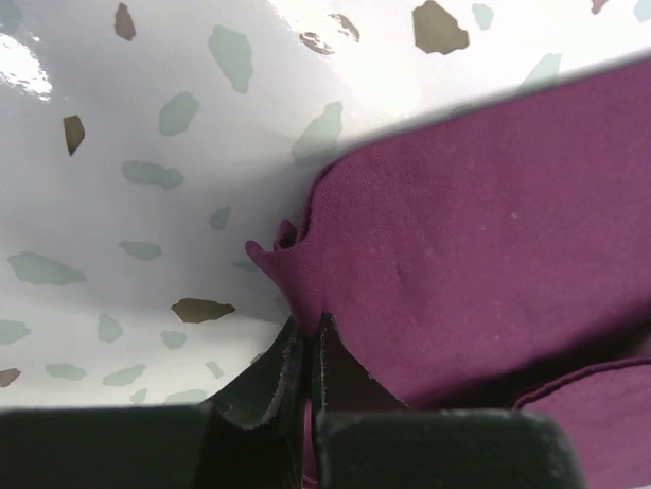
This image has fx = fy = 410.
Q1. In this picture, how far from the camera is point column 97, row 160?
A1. 96 millimetres

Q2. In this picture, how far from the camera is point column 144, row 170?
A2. 100 millimetres

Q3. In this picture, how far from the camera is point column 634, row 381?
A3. 236 millimetres

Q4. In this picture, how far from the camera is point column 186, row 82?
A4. 92 millimetres

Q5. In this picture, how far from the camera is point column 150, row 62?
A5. 87 millimetres

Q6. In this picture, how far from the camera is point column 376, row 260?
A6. 141 millimetres

